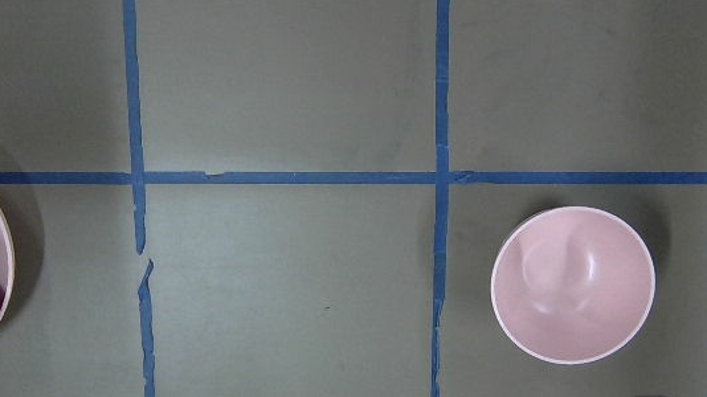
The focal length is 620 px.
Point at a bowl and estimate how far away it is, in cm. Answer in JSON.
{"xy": [573, 270], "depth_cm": 50.0}
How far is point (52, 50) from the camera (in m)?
0.48
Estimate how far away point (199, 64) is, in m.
0.48
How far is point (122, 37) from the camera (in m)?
0.48
